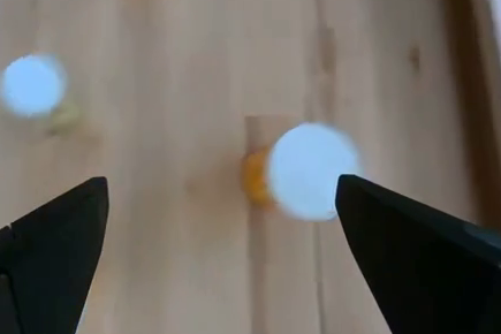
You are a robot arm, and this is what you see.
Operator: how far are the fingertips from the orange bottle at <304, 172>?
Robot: 0.073 m
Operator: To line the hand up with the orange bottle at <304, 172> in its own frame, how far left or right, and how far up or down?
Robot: 0.039 m right and 0.022 m down
